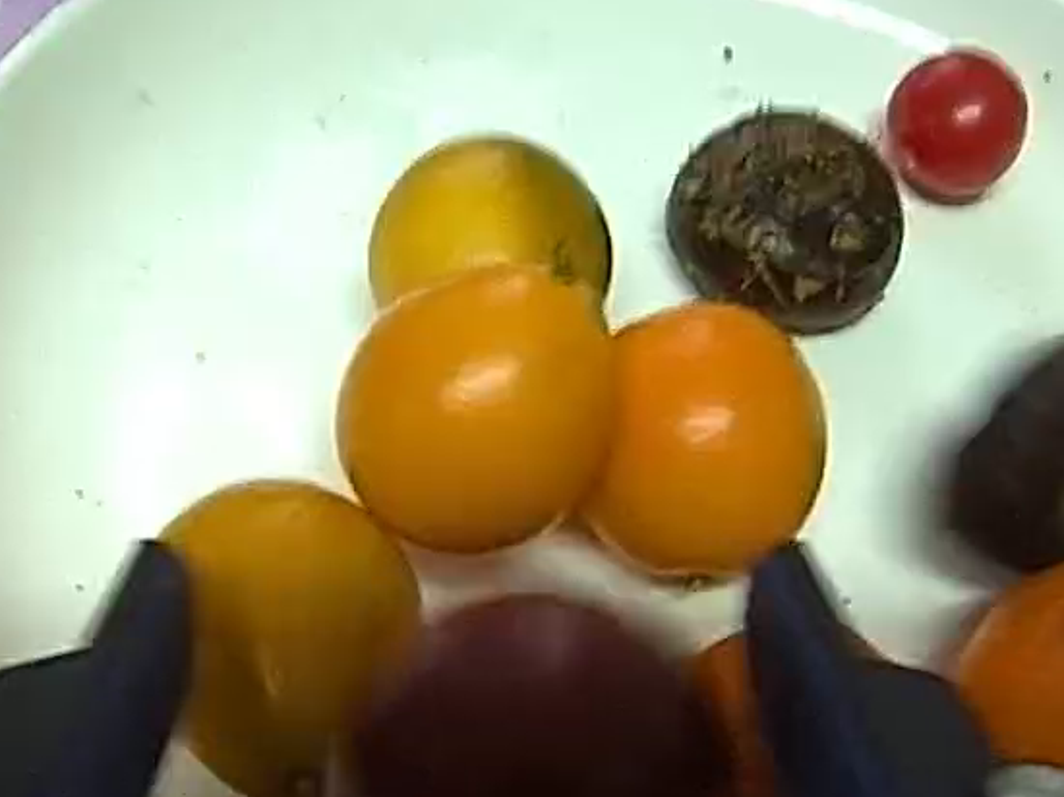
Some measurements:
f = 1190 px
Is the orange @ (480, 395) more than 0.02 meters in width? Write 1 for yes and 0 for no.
1
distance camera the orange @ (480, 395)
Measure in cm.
14.0
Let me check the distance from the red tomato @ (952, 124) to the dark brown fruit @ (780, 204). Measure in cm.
4.7
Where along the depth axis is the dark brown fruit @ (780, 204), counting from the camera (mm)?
197
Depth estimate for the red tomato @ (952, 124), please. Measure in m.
0.214
